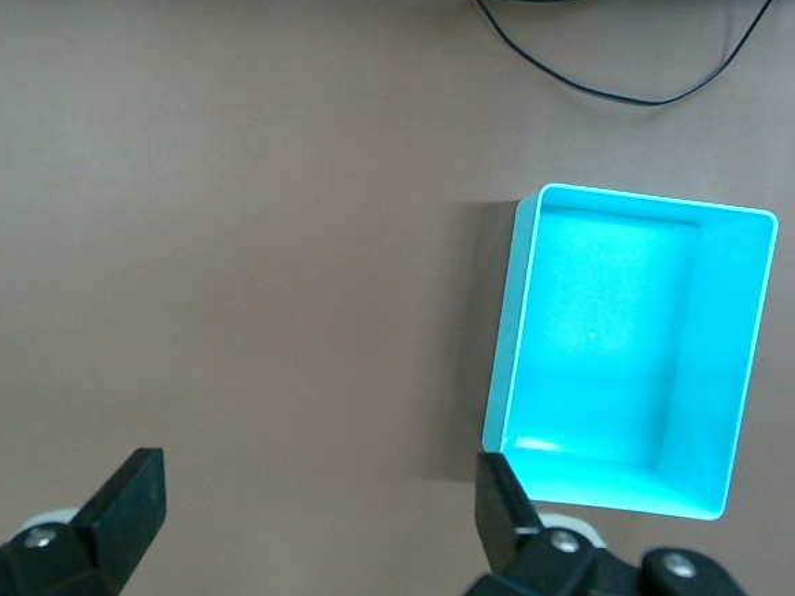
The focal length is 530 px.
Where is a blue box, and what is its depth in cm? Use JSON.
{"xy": [635, 296], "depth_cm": 62.3}
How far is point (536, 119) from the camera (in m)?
0.608
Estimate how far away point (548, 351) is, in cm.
62.7
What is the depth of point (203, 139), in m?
0.607
